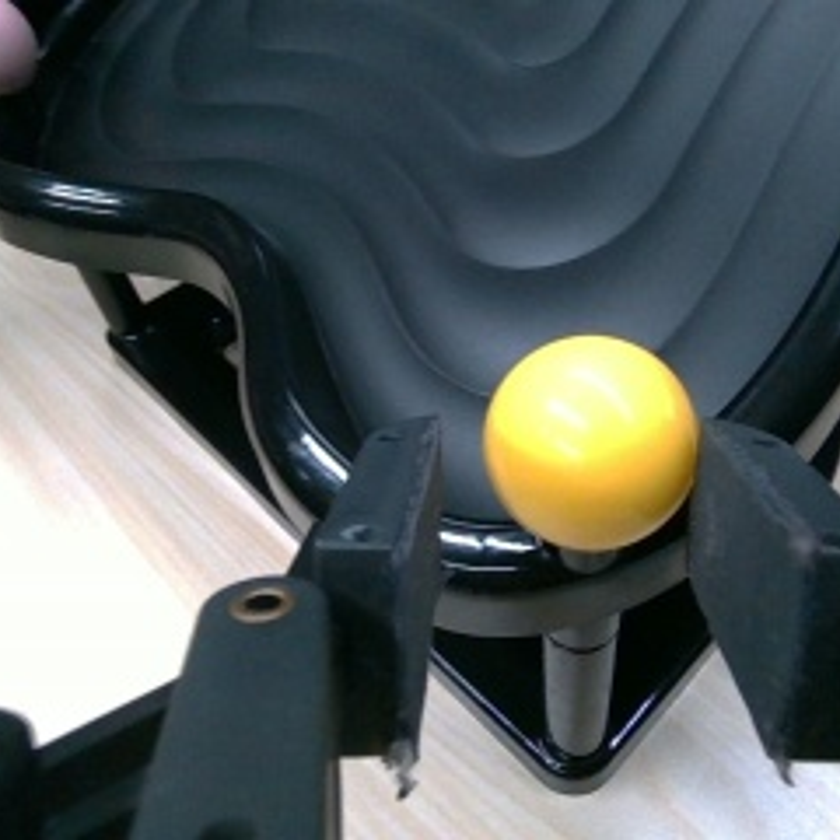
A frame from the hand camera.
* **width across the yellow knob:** 1.1 inches
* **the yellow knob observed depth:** 4.2 inches
